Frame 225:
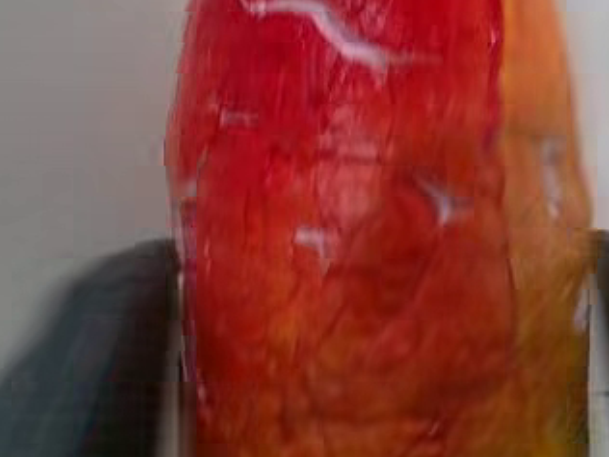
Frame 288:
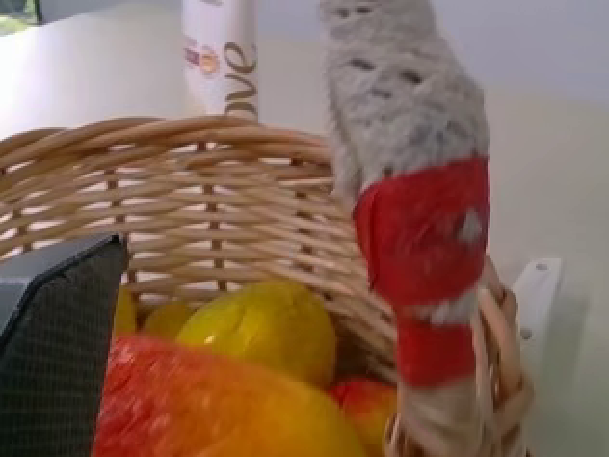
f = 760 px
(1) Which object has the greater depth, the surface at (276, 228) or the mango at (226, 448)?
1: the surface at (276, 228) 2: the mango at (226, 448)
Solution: 1
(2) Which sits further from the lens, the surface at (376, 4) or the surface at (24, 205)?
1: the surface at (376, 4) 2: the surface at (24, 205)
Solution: 2
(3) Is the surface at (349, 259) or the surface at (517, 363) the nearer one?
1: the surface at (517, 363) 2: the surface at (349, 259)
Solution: 1
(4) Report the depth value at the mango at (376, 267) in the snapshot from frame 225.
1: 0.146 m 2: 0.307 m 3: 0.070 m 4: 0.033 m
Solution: 3
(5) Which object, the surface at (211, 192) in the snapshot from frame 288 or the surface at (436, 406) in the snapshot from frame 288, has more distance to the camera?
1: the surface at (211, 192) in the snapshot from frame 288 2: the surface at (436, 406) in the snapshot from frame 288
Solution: 1
